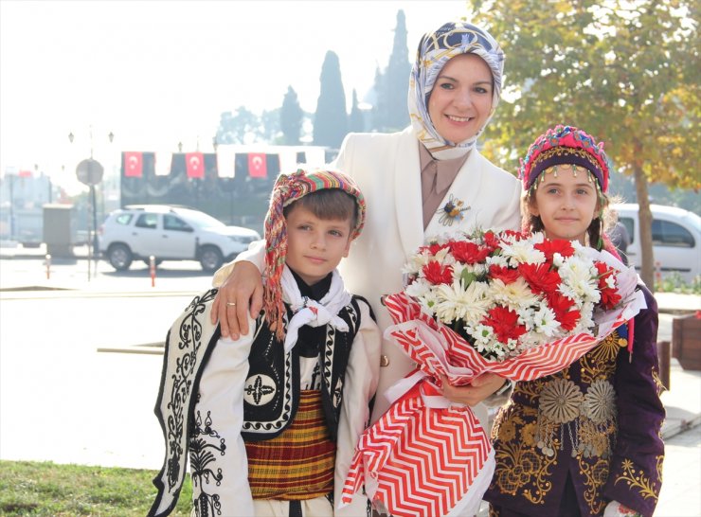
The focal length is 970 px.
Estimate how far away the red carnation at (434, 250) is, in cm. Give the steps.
Edge pixels: (417, 253), (448, 247)
Real size ~ 9.8 cm
Size in pixels = sqrt((448 - 417)**2 + (253 - 247)**2) = 32 px
Distance from the camera = focal length * real size / size in pixels = 970 * 9.8 / 32 = 297.1 cm
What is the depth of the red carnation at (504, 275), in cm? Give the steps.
Edge pixels: (488, 271), (519, 276)
Real size ~ 9.1 cm
Size in pixels = sqrt((519 - 488)**2 + (276 - 271)**2) = 31 px
Distance from the camera = focal length * real size / size in pixels = 970 * 9.1 / 31 = 284.7 cm
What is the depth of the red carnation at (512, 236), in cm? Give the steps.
Edge pixels: (501, 239), (527, 233)
Real size ~ 8.5 cm
Size in pixels = sqrt((527 - 501)**2 + (239 - 233)**2) = 27 px
Distance from the camera = focal length * real size / size in pixels = 970 * 8.5 / 27 = 305.4 cm
